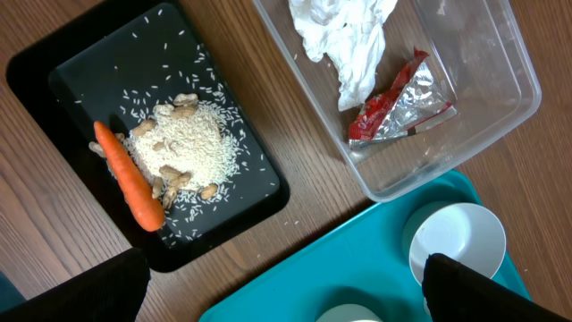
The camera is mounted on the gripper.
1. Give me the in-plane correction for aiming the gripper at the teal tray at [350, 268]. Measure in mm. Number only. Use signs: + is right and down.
(85, 226)
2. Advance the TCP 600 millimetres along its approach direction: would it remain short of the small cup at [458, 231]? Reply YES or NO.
NO
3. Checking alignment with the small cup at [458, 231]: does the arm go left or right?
right
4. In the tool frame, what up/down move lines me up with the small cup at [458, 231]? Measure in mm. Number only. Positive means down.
177
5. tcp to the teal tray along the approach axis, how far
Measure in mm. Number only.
214
